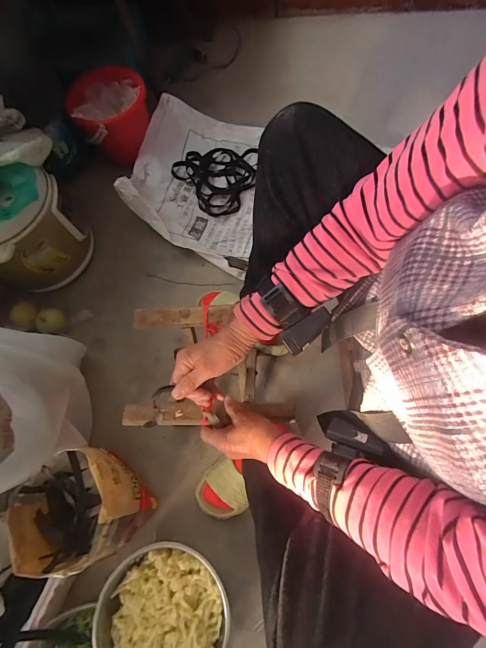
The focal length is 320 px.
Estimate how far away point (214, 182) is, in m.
0.95
